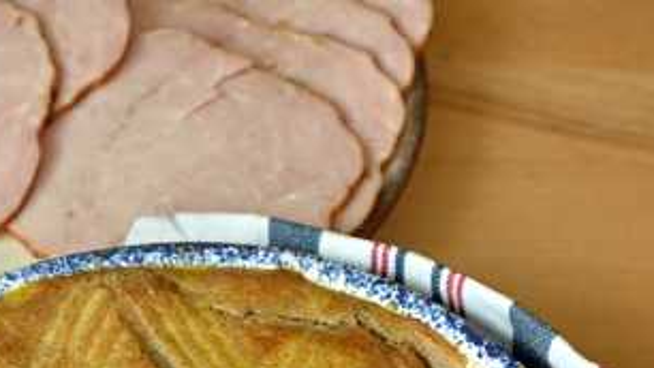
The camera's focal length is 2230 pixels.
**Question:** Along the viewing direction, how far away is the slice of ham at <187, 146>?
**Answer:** The slice of ham at <187, 146> sits about 26.9 inches away.

